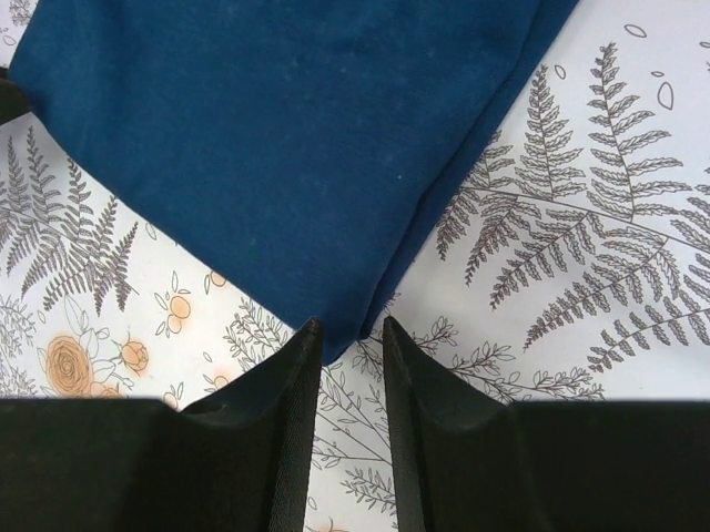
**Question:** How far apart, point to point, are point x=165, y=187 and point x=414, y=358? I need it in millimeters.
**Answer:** 143 mm.

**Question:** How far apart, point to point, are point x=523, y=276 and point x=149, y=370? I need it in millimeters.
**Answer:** 190 mm.

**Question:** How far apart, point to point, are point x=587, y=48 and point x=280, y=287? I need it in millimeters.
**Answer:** 135 mm.

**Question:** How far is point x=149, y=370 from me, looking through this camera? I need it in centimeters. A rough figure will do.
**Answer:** 23 cm.

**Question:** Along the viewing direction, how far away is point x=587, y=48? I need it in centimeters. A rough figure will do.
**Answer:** 14 cm.

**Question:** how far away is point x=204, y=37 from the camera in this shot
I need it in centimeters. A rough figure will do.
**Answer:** 18 cm.

